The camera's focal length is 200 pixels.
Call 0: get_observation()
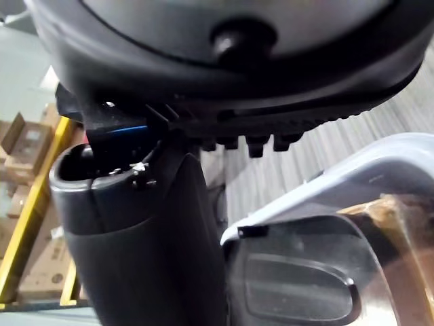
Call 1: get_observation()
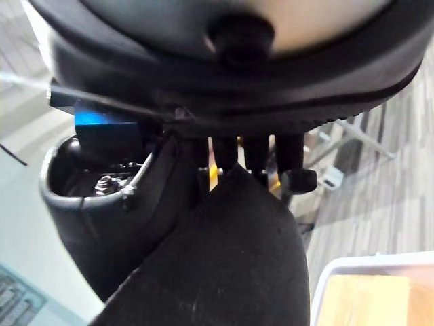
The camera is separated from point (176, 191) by 0.060 m.
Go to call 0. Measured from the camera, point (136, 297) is 0.060 m away.
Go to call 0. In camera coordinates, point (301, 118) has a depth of 0.072 m.
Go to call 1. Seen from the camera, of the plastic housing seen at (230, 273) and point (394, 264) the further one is point (394, 264).
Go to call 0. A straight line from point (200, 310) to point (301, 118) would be 0.075 m long.
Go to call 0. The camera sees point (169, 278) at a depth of 0.061 m.
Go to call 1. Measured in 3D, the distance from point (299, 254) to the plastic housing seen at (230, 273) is 0.033 m.
